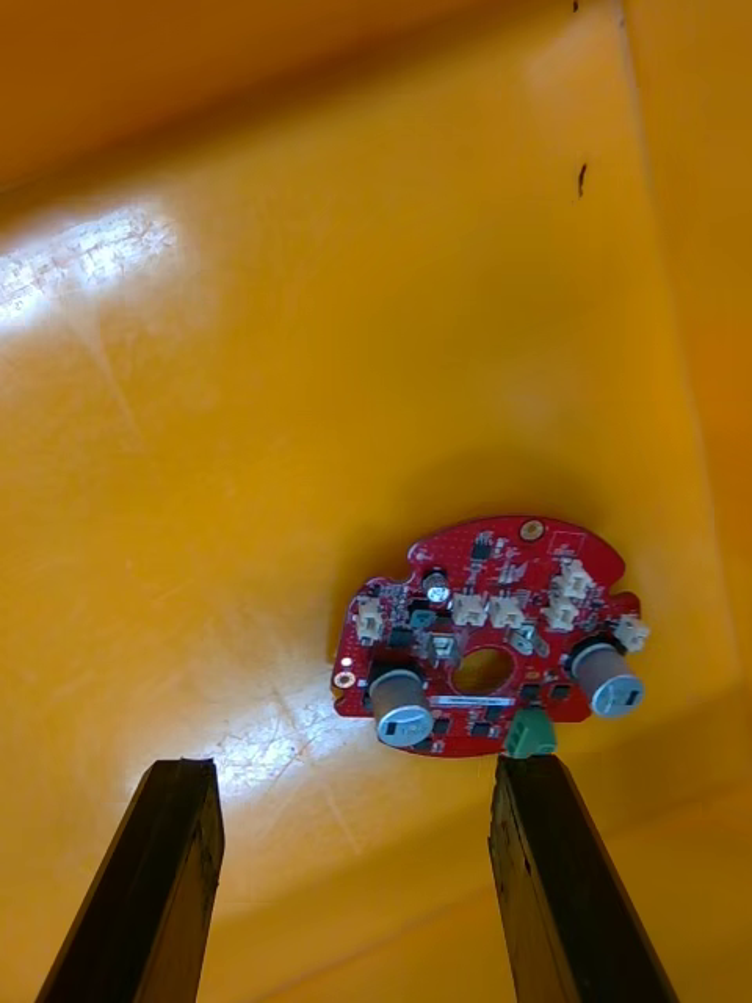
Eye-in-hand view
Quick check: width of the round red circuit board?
approximately 9.1 centimetres
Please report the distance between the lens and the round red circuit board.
approximately 18.0 centimetres
